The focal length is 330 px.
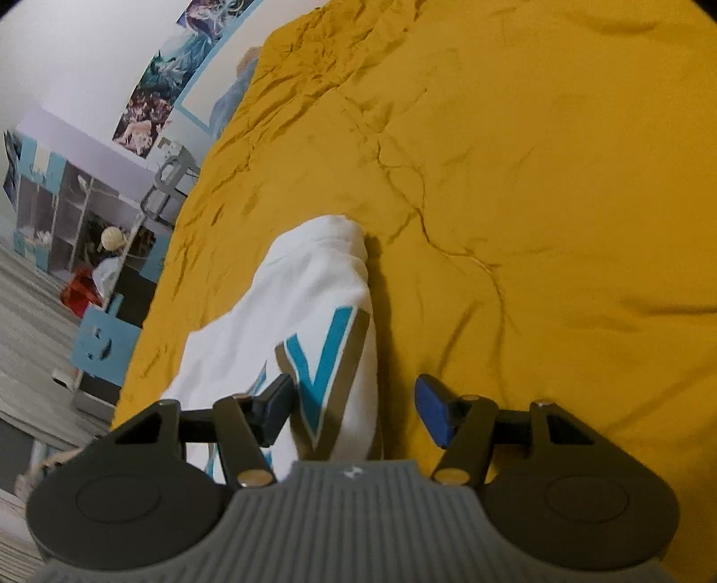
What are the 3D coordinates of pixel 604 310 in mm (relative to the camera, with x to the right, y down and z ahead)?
(86, 3, 90)

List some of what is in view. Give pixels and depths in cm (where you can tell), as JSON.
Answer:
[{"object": "shirt", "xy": [314, 287]}, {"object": "blue box", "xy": [101, 343], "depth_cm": 154.5}]

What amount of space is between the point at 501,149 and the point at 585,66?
0.292 feet

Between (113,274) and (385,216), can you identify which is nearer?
(385,216)

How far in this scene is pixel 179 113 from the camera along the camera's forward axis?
153.2cm

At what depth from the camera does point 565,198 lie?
0.116 meters

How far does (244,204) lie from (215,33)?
1458mm

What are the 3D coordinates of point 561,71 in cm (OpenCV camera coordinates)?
(13.0, -14.4, 13.9)

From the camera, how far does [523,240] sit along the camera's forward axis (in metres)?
0.127

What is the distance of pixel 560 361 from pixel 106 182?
2283 millimetres

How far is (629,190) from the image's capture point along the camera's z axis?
0.092 meters

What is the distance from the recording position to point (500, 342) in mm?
117

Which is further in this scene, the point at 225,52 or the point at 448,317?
the point at 225,52

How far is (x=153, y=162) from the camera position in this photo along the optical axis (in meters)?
1.756

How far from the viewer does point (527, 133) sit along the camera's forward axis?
146mm

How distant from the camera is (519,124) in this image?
0.153 m

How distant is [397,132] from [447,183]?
11.3 centimetres

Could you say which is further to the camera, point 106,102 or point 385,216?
point 106,102
